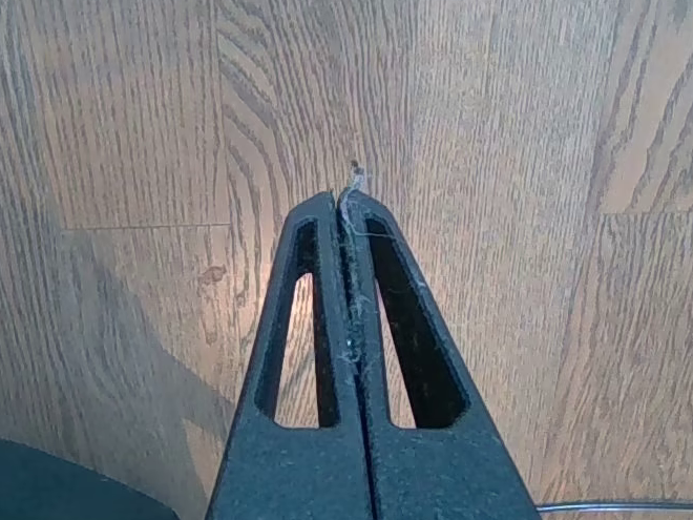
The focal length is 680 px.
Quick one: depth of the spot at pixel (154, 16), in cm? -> 40.4 cm.
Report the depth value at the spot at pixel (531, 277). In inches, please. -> 19.5 in.
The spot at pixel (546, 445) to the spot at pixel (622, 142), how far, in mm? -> 250 mm.
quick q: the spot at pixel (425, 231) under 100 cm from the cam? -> Yes.
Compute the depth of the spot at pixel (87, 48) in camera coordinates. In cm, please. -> 40.9 cm.
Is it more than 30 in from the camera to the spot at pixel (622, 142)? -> No.
